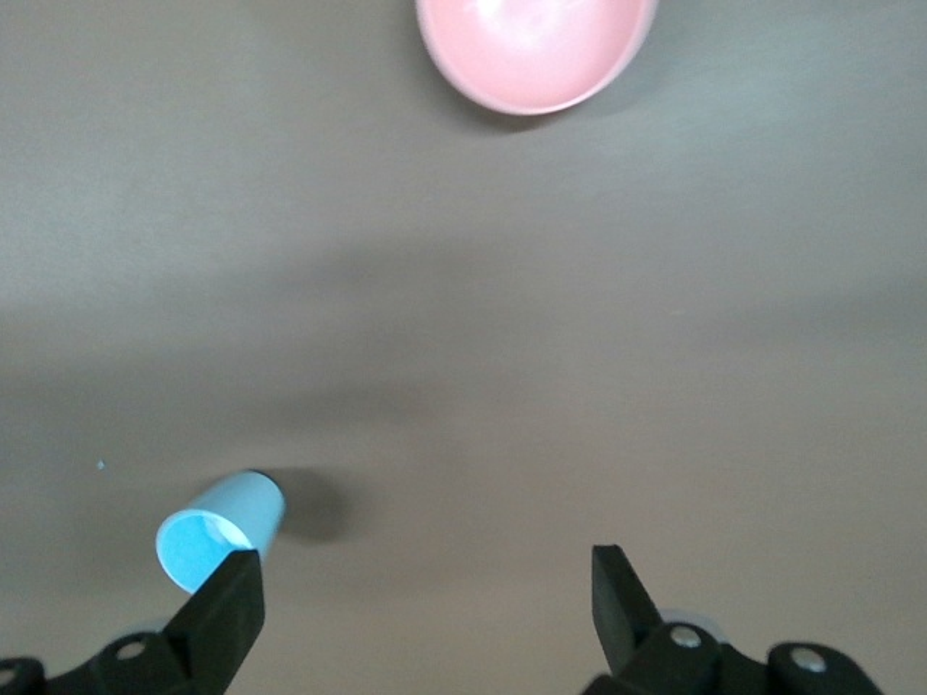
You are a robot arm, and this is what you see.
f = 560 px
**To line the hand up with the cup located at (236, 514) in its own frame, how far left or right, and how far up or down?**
15.8 centimeters to the left; 9.1 centimeters down

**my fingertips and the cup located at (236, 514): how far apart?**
~30.3 centimeters

